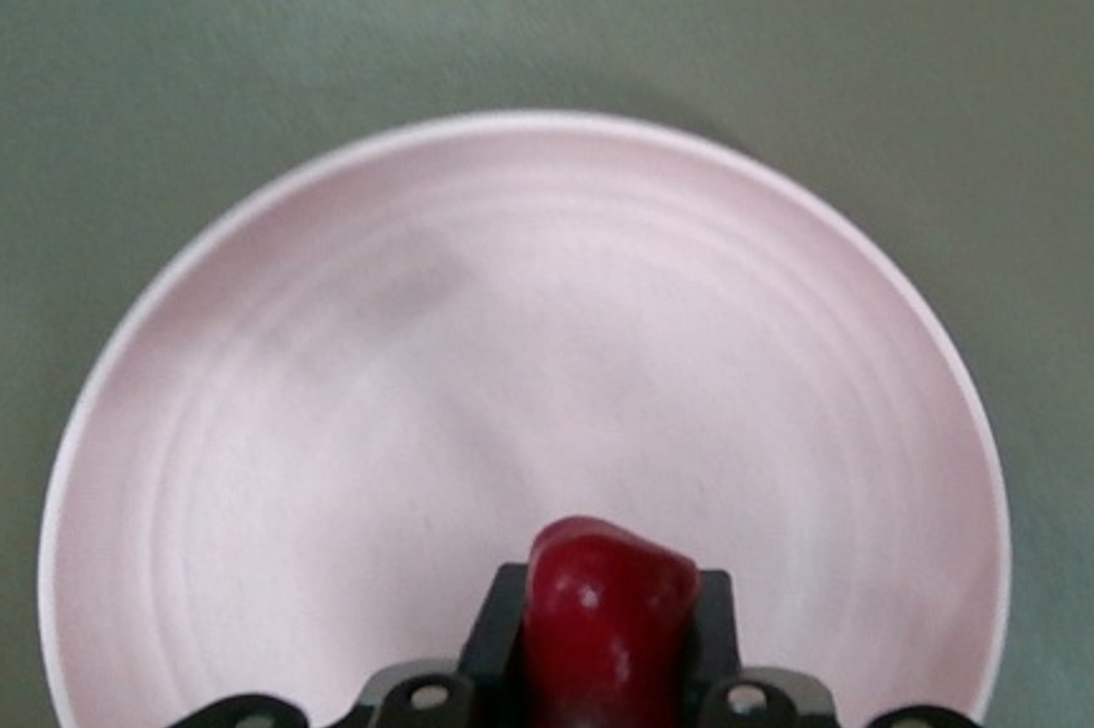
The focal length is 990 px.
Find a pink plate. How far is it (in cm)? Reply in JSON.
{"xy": [475, 331], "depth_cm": 21.4}
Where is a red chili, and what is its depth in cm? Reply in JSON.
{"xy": [610, 597], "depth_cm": 12.9}
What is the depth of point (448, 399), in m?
0.215
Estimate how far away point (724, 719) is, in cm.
11.4
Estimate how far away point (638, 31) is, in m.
0.217
